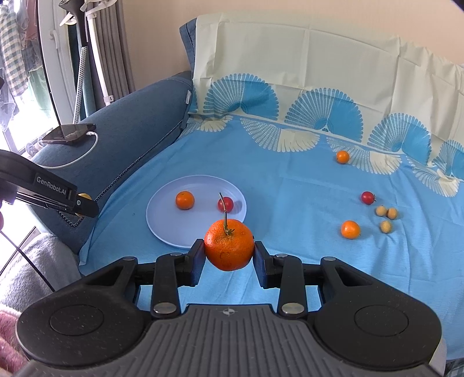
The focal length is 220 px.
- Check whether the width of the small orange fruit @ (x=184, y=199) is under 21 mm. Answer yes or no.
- No.
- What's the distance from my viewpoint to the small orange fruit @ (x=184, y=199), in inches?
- Looks like 17 in.
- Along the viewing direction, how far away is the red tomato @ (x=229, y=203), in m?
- The red tomato @ (x=229, y=203) sits about 0.43 m away.
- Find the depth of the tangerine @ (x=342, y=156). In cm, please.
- Close to 54 cm.
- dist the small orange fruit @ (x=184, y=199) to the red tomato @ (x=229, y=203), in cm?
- They're about 9 cm apart.
